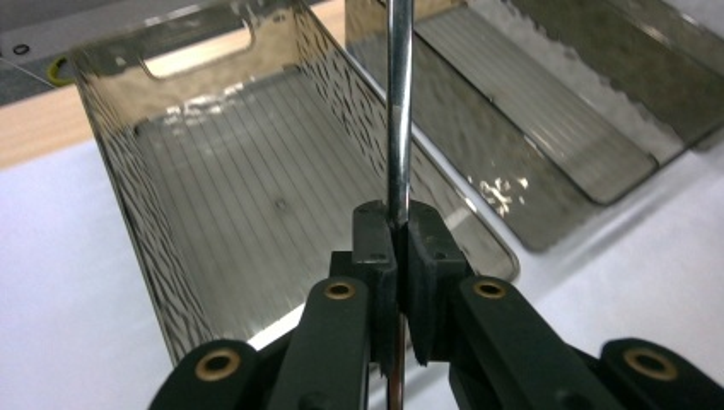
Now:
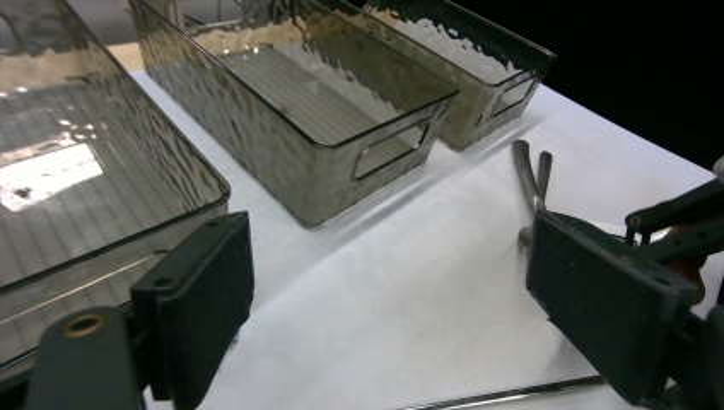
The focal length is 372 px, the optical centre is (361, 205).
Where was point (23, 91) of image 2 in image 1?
[252, 81]
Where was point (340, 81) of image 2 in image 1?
[555, 57]
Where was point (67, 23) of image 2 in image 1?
[294, 18]
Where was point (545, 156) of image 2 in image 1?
out of view
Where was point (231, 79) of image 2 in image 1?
[480, 99]
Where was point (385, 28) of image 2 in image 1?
out of view
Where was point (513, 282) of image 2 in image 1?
out of view
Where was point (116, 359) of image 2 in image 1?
on the gripper
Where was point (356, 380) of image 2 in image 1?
out of view
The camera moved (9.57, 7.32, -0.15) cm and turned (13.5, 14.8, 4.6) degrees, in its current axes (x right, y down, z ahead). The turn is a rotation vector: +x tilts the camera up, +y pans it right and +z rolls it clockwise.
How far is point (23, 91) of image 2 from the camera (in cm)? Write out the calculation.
In image 1: (252, 81)
Lens distortion: small
Corrected for the turn = (252, 81) rotated by (-13.5, -14.8, -4.6) degrees = (138, 178)
Disparity in x = 138 - 23 = 115 px
Pixels from centre = 138 - 361 = -223 px
Depth = (focal length * move right - pixels from centre * move ahead) / disparity = (372 * 9.57 - (-223) * (-0.15)) / 115 = (3560.04 - 33.45) / 115 = 3526.59 / 115 = 30.7 cm
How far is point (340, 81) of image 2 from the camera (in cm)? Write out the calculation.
In image 1: (555, 57)
Lens distortion: small
Corrected for the turn = (555, 57) rotated by (-13.5, -14.8, -4.6) degrees = (430, 151)
Disparity in x = 430 - 340 = 90 px
Pixels from centre = 430 - 361 = 69 px
Depth = (focal length * move right - pixels from centre * move ahead) / disparity = (372 * 9.57 - 69 * (-0.15)) / 90 = (3560.04 - (-10.35)) / 90 = 3570.39 / 90 = 39.7 cm
